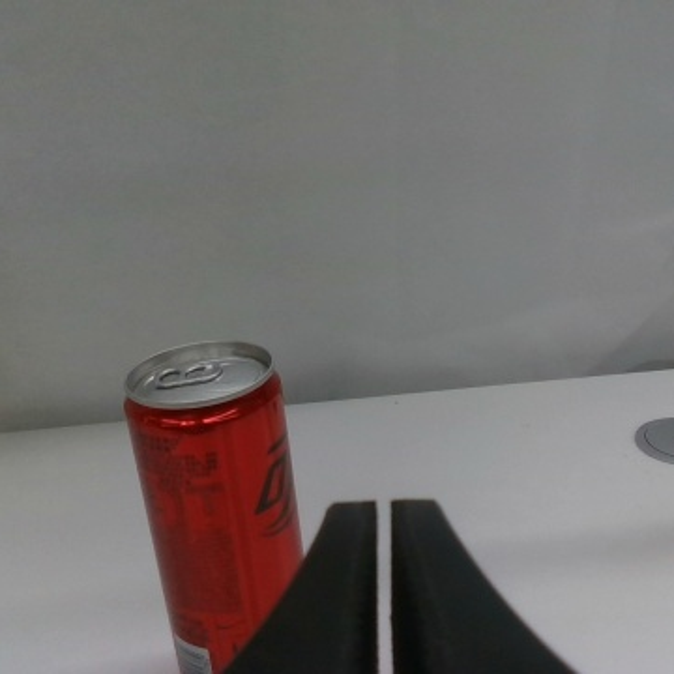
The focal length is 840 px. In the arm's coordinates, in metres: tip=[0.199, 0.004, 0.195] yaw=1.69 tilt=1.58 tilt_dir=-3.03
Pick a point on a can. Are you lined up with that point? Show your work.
Can: at (218, 506)
Where the gripper would land, going straight down: below the picture
Error right in the picture ≈ -0.060 m
Error up in the picture ≈ 0.155 m
Picture right, in the arm's axes = (cos(yaw), sin(yaw)) = (cos(1.69), sin(1.69)) = (-0.119, 0.993)
Picture up, in the arm's axes = (-sin(yaw), cos(yaw)) = (-0.993, -0.119)
Move = error right × picture right + error up × picture up = -0.060 × (-0.119, 0.993) + 0.155 × (-0.993, -0.119) = (-0.147, -0.078) m
Target = tip + move = (0.199, 0.004) + (-0.147, -0.078) = (0.052, -0.074) m
Distance to move = √((-0.147)² + (-0.078)²) = 0.166 m
Lined up (within 0.02 m)? 0.166 ≥ 0.02, so no
